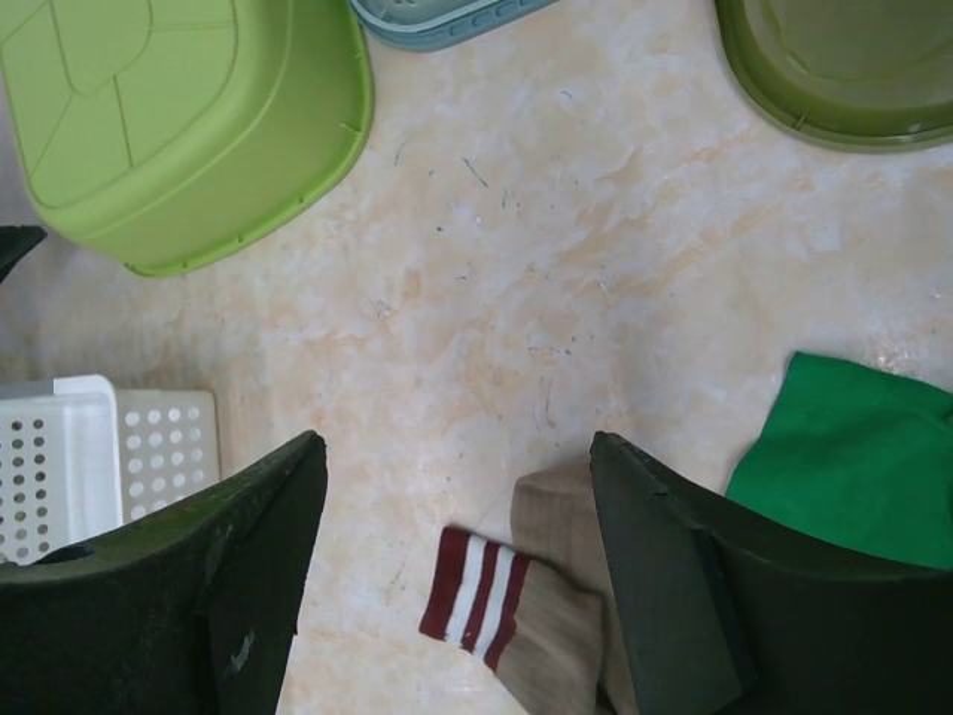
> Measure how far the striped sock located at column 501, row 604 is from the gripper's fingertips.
Distance from the claw tips to the striped sock located at column 501, row 604 is estimated at 212 millimeters.
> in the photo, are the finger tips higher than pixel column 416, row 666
Yep.
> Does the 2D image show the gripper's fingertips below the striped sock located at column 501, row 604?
Nope.
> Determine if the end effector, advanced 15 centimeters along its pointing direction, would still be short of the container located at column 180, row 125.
Yep.
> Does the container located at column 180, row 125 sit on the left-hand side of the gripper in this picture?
Yep.
